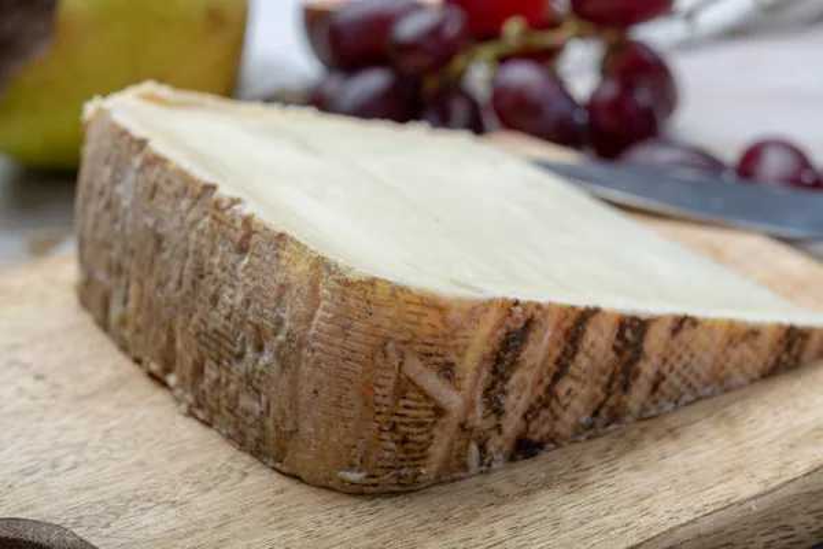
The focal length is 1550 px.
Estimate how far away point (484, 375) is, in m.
0.261
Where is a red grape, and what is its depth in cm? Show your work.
Location: (674, 157)
Opposite edges: (626, 150), (727, 166)
Size in pixels = sqrt((727 - 626)**2 + (166 - 150)**2) = 102 px
Actual size ~ 2.5 cm
Depth = focal length * actual size / size in pixels = 1550 * 2.5 / 102 = 38.0 cm
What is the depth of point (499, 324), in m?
0.259
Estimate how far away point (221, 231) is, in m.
0.271
